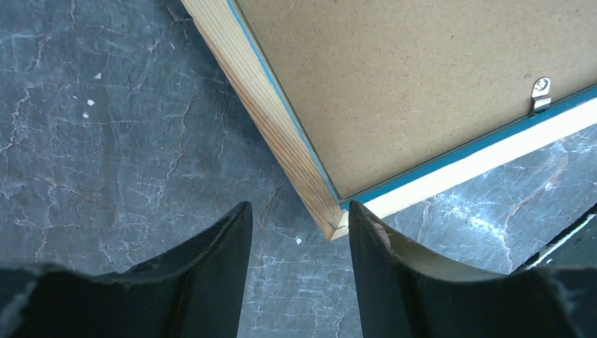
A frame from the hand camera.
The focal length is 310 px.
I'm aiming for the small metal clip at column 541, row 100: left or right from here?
right
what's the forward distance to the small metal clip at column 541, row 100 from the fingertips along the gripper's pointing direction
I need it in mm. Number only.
41
